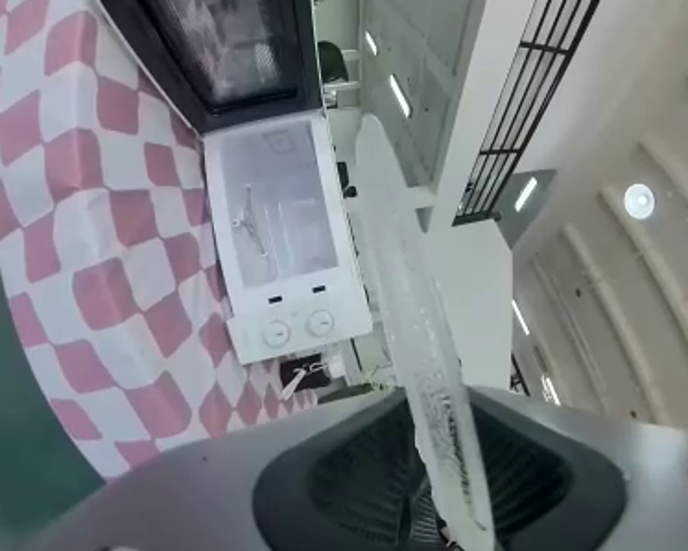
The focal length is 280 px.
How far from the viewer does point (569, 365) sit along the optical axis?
15.570ft

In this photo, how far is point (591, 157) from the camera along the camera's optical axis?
10.556 feet

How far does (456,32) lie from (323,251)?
3324 mm

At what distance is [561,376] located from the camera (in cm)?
491.6

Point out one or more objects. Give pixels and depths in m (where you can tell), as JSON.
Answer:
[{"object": "microwave", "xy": [273, 234], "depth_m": 0.519}, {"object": "plate", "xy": [415, 325]}]

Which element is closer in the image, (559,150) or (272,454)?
(272,454)

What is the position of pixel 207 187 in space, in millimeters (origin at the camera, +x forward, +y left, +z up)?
(517, 260, 158)

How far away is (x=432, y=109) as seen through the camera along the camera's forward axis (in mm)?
3265

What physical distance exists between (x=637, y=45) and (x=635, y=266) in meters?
3.81

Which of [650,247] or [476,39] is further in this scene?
[650,247]

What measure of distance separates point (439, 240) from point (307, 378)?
3798mm

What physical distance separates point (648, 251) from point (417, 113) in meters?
4.66

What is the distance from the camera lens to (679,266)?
2.37m

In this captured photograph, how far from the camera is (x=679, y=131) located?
75.15 inches

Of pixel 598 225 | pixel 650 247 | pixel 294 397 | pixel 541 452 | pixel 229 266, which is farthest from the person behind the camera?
pixel 598 225

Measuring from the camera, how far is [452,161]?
309.3 centimetres

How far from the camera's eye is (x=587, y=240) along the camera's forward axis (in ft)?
14.04

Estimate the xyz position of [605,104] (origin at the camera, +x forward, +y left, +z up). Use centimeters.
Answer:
(229.7, -343.0, 245.5)
